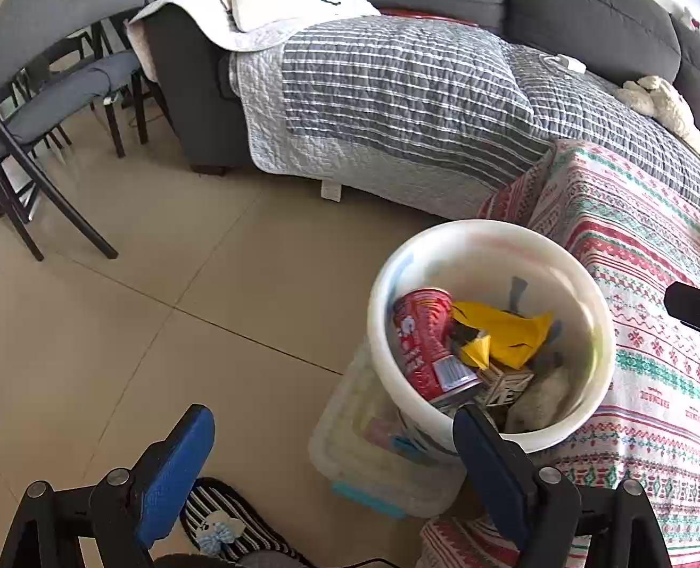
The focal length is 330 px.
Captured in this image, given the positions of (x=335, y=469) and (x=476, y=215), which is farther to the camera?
(x=476, y=215)

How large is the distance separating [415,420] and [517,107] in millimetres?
480

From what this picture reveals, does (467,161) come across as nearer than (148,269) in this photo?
Yes

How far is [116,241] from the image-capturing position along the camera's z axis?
681 millimetres

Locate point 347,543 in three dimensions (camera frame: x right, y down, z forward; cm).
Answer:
(0.1, 35.7, 34.7)

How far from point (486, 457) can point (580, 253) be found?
28.2 cm

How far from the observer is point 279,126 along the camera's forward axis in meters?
0.592

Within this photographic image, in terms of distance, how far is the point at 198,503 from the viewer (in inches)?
13.46

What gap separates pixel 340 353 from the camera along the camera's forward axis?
20.51 inches

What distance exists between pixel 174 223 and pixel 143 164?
1.361ft

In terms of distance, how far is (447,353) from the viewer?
0.205 m

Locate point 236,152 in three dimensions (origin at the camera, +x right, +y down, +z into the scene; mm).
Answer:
(-266, -320, 707)

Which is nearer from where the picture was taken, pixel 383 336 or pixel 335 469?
pixel 383 336

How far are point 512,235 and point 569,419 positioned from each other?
0.162 meters

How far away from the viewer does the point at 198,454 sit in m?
0.084

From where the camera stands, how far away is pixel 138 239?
682 mm

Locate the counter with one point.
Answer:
[665, 344]

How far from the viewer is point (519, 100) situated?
0.401 m
